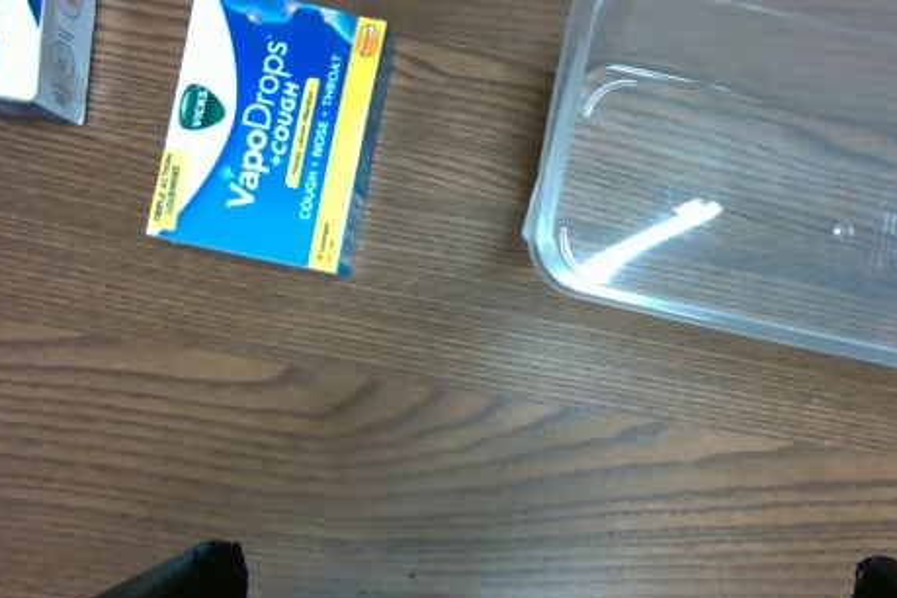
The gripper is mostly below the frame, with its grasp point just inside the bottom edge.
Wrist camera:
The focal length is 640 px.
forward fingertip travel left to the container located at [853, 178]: 25.9 centimetres
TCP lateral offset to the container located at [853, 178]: 15.8 centimetres right
